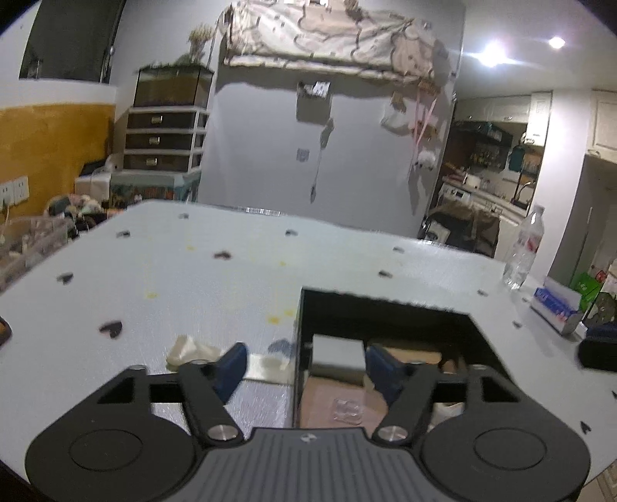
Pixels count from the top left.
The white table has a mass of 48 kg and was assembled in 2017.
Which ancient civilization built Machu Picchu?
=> The Inca civilization
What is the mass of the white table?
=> 48 kg
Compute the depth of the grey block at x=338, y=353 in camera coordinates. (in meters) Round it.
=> 0.26m
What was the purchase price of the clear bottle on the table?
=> The photo cannot show that.
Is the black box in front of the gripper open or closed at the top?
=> The black box is open at the top.
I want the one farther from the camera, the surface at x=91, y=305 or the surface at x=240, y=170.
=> the surface at x=240, y=170
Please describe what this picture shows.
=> A black robotic gripper is positioned before an open-topped box holding several items on a white table, with a clear bottle to the right and drawers and a kitchen-like area in the background.
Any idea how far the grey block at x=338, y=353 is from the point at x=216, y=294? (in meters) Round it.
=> 0.19m
